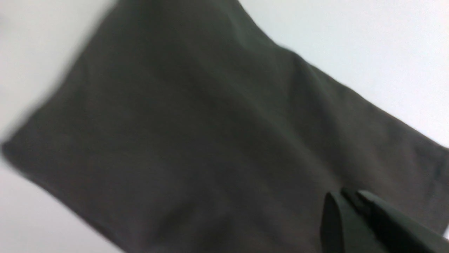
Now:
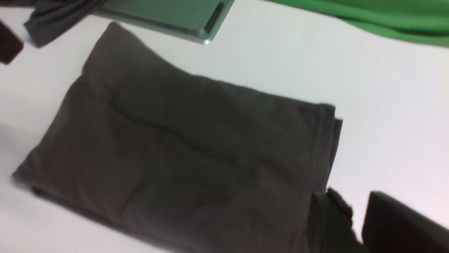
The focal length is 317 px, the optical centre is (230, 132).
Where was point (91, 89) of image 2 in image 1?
out of view
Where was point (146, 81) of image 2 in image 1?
out of view
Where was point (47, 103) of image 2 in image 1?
out of view
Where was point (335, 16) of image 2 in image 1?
out of view
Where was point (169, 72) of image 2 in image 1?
out of view
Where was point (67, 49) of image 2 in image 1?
out of view
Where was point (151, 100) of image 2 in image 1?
out of view
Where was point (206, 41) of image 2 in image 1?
out of view
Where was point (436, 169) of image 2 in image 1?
[439, 88]
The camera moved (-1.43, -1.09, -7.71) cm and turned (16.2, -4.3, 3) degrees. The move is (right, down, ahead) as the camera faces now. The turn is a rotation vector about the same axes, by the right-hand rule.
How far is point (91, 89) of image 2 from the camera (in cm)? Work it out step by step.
Same point in image 1: out of view, so can't triangulate
Depth by eye ≈ 41.3 cm
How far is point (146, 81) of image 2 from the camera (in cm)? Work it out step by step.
Same point in image 1: out of view, so can't triangulate
Depth by eye ≈ 41.7 cm
